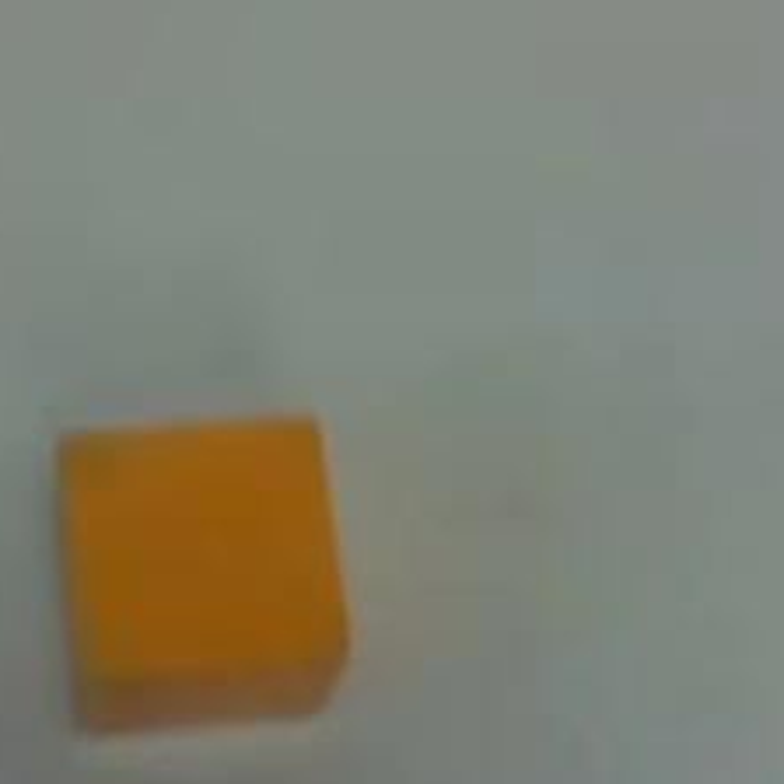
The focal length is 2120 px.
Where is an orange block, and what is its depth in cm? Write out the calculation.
Pixel: (197, 526)
Edges: (192, 423), (216, 720)
Span in the image = √((216 − 192)² + (720 − 423)²) = 298 px
Real span ≈ 4.6 cm
Depth = focal length × real span / span in the image = 2120 × 4.6 / 298 = 32.7 cm
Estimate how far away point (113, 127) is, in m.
0.376
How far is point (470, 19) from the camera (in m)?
0.393
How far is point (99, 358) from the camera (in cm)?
35.9
